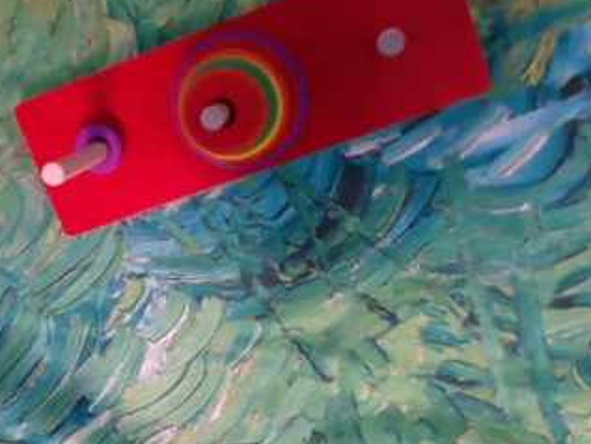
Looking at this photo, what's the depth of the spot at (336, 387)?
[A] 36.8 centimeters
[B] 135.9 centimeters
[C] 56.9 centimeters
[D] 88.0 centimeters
A

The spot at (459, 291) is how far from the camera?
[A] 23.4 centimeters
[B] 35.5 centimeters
B

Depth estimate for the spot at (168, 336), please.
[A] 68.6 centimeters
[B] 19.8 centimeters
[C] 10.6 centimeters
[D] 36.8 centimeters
D

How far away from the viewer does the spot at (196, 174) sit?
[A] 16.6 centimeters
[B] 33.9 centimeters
B

